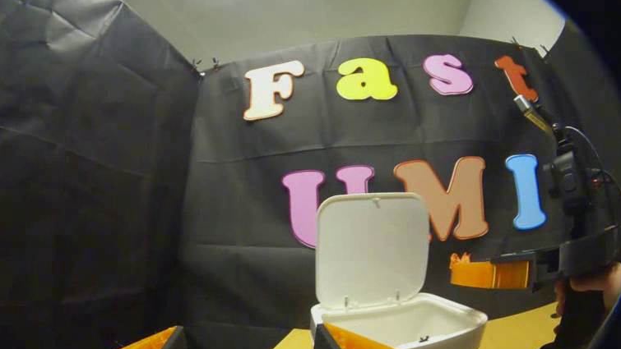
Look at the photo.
pixel column 368, row 297 camera distance: 358 mm
more distant: pixel column 81, row 336 or pixel column 263, row 264: Pixel column 263, row 264
pixel column 81, row 336 ↔ pixel column 263, row 264 distance: 628 mm
